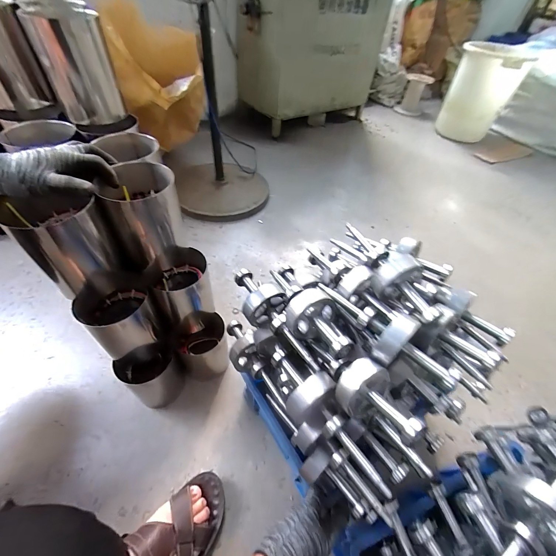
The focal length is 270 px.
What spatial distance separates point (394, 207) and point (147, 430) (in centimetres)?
128.0

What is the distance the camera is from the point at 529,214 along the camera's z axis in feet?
4.29

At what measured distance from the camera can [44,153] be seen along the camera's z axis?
394 mm

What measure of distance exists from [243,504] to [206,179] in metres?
1.12

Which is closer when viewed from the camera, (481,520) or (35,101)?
(481,520)

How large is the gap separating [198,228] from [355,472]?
0.95 metres

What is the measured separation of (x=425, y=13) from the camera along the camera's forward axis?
185.7 cm

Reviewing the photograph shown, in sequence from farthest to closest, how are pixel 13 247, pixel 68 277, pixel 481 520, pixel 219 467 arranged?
pixel 13 247, pixel 219 467, pixel 68 277, pixel 481 520

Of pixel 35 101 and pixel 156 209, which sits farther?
pixel 35 101

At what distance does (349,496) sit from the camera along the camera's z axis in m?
0.40

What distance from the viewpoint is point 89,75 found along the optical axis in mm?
539

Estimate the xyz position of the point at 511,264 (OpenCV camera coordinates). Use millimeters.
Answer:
(948, -53, 1111)

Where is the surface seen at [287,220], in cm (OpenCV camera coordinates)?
(4.0, -25.5, 120.7)

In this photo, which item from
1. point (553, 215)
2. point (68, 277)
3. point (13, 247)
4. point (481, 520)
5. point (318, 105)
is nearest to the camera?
point (481, 520)

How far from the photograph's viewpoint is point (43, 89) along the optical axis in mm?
611

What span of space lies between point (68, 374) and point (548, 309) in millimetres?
1510

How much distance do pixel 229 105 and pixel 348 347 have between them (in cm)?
192.9

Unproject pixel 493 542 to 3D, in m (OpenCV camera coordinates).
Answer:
(0.239, 0.294, 0.304)

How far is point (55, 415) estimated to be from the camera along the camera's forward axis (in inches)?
25.22

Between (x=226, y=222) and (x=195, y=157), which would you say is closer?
(x=226, y=222)

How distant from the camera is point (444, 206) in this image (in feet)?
4.37

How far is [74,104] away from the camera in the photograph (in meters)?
0.57

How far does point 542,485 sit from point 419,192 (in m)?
1.31
